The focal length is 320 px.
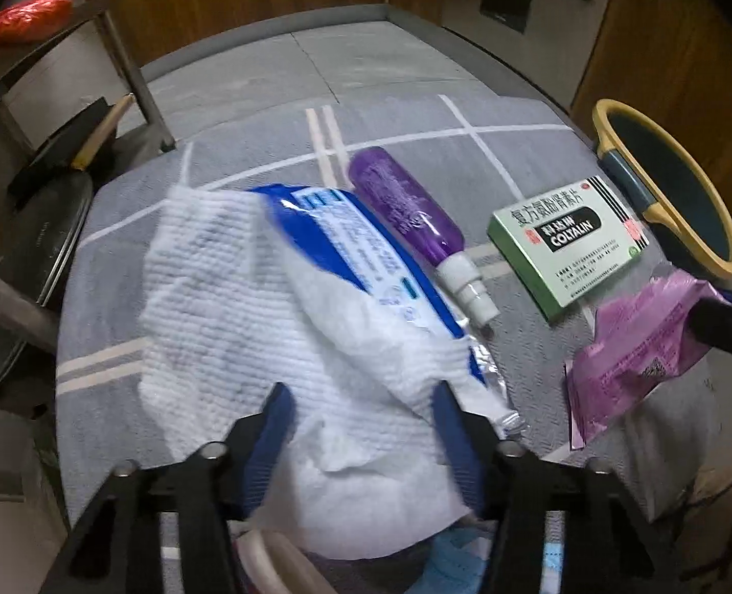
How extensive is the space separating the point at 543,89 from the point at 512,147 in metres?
0.548

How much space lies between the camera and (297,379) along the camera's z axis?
114 mm

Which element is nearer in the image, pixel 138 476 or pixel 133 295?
pixel 138 476

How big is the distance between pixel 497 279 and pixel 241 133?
0.241m

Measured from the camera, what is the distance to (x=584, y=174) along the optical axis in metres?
0.218

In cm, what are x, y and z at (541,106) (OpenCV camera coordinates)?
(19.7, -21.7, 26.5)

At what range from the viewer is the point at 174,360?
0.370ft

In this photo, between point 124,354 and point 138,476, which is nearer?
point 138,476

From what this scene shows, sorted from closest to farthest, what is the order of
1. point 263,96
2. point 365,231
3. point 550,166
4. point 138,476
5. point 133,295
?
point 138,476 → point 365,231 → point 133,295 → point 550,166 → point 263,96

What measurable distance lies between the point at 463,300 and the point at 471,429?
0.255ft

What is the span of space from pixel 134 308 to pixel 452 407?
0.647 feet

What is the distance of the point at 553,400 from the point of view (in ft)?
0.464

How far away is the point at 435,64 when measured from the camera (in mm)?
776

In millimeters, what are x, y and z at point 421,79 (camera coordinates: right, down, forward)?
(158, -607, 715)

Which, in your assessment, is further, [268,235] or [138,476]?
[268,235]

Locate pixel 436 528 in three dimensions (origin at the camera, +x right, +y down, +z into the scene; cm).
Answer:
(2.7, 8.6, 9.1)

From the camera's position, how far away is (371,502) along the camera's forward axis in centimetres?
9.6

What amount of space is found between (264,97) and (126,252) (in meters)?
0.713

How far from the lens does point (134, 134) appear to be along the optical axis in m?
0.479

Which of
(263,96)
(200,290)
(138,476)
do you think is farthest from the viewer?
(263,96)

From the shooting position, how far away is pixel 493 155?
223 mm

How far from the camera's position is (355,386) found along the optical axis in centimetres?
11.2

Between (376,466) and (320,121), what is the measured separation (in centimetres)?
25.9
